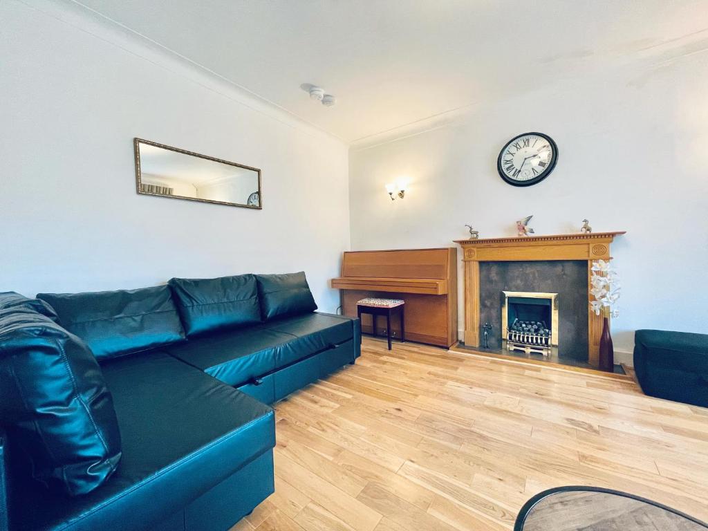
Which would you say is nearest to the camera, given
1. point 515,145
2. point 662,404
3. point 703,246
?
point 662,404

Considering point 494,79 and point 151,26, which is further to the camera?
point 494,79

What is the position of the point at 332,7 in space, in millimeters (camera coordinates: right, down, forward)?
(-142, -1734, 1866)

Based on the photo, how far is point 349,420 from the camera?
1.84 meters

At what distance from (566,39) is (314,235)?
3014 mm

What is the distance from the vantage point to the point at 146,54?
2.20 metres

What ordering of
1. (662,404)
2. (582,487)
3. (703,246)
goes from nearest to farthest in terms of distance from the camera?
(582,487) → (662,404) → (703,246)

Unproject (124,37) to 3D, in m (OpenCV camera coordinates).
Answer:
(-1.70, -1.69, 2.06)

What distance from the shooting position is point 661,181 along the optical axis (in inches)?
94.7

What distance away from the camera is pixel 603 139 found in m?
2.60

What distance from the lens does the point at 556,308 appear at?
2.85m

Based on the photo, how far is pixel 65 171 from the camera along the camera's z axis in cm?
186

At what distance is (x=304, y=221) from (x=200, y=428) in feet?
9.17

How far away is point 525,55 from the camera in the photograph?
7.70 ft

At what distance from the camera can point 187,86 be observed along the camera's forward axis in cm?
246

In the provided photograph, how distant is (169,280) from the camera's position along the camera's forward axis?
7.72 ft

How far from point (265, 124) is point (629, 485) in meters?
3.88

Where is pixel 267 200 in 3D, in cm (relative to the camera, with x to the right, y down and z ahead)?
(-98, -74, 313)

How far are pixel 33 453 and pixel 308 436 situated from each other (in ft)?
4.15

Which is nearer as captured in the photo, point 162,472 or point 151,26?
point 162,472

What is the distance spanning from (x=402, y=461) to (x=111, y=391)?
150 cm

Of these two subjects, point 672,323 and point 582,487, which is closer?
point 582,487

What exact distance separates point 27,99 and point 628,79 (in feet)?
15.0
